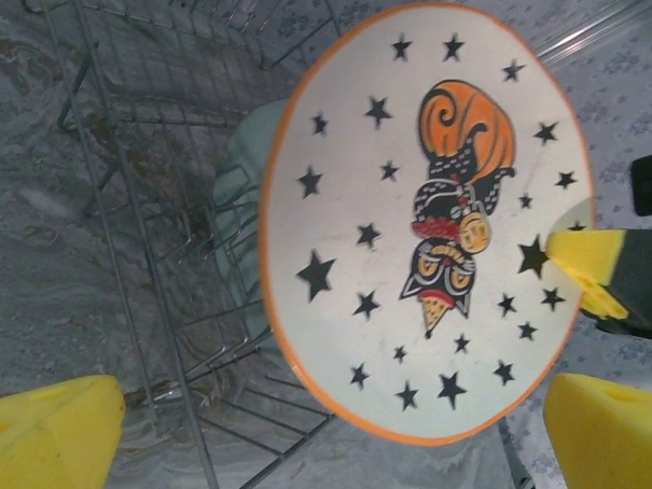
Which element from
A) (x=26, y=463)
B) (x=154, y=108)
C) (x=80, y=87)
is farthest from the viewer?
(x=154, y=108)

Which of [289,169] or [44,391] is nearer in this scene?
[44,391]

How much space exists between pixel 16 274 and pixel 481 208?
1.006 ft

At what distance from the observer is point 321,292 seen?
183mm

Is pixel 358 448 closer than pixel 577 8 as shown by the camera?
Yes

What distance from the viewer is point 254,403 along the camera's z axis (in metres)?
0.395

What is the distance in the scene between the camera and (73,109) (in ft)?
1.153

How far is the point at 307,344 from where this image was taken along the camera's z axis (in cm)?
17.6

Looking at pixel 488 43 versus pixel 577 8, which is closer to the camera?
pixel 488 43

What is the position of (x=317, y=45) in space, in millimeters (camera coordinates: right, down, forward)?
(-13, -302, 636)

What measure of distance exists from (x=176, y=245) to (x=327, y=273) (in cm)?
24.4

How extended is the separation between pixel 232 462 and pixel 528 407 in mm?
632

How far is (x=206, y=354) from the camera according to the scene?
0.374m

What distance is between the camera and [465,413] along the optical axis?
0.221m

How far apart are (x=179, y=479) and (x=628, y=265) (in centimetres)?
34.3

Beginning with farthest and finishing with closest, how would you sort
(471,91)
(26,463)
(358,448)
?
(358,448), (471,91), (26,463)

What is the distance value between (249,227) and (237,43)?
29.7cm

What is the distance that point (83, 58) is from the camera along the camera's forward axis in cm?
37.3

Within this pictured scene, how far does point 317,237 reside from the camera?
0.593ft

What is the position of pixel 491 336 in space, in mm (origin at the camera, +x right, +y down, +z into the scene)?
(94, 52, 239)

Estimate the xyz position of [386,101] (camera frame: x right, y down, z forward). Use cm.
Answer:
(2.8, -6.6, 19.4)

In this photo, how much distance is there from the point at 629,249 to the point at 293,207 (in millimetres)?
199

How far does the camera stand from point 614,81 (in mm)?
711
